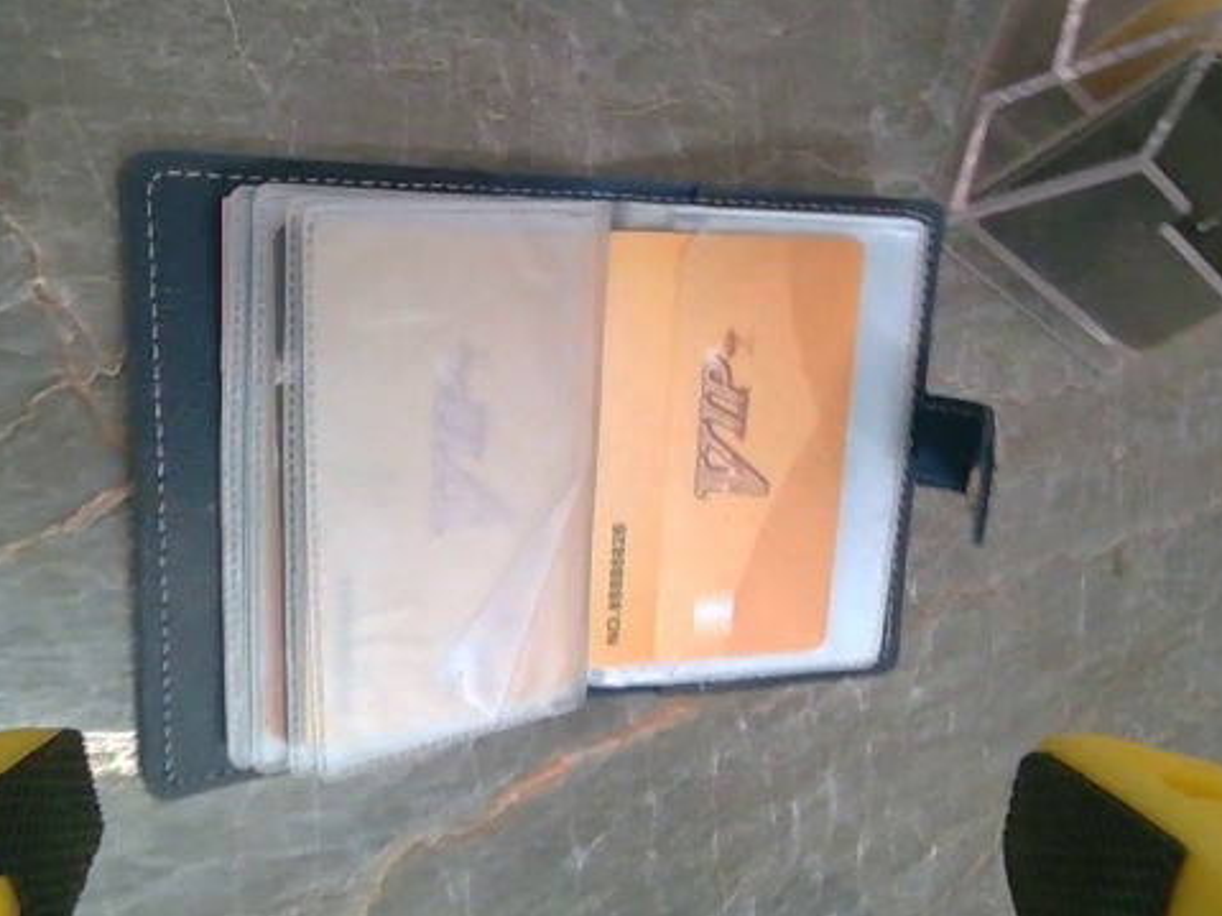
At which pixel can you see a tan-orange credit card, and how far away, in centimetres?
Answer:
x=730, y=470, 20 cm
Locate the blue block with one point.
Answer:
I don't see any blue block in this image.
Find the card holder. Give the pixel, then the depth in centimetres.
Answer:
x=195, y=509, 15 cm
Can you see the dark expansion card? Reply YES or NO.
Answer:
NO
